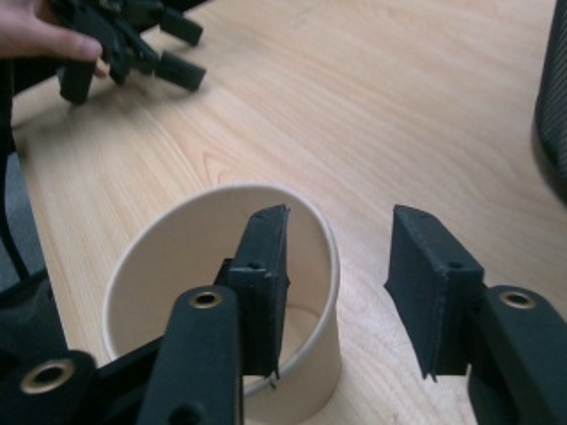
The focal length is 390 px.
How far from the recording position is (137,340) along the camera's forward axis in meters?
0.12

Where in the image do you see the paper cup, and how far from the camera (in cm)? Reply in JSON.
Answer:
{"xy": [185, 252], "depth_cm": 15.0}

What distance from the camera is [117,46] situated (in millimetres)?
313

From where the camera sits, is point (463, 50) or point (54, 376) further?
point (463, 50)

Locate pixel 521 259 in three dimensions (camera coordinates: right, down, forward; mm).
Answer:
(118, 23, 182)

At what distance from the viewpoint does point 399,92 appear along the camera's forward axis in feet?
0.95

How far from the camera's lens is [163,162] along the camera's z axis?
309 mm

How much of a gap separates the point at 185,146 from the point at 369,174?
15.5 cm

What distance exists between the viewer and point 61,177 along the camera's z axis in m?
0.33

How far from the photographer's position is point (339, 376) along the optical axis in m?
0.17

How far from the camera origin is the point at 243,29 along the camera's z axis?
1.424 ft

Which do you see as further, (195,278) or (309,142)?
(309,142)

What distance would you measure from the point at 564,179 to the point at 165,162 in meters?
0.27

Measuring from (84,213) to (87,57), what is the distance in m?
0.13

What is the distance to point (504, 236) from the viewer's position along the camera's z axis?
19.3 centimetres

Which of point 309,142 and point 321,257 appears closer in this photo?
point 321,257

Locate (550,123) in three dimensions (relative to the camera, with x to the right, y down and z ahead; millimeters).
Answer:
(137, -46, 188)

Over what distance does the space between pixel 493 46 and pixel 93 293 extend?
343 millimetres
